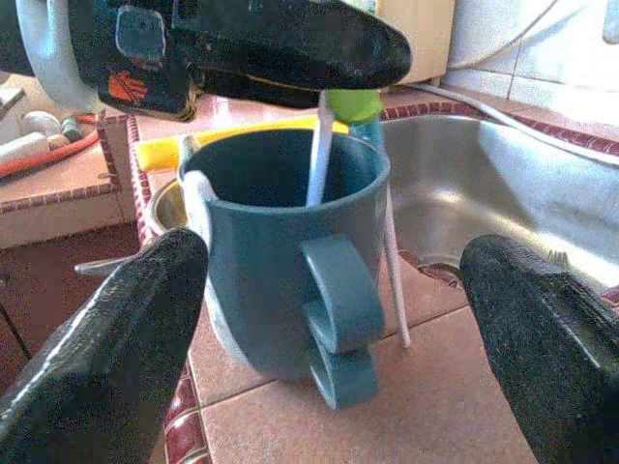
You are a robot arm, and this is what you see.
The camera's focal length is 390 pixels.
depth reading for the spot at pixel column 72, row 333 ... 6 centimetres
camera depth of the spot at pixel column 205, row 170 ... 17 centimetres
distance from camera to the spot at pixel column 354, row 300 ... 11 centimetres
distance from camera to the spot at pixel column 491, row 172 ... 55 centimetres
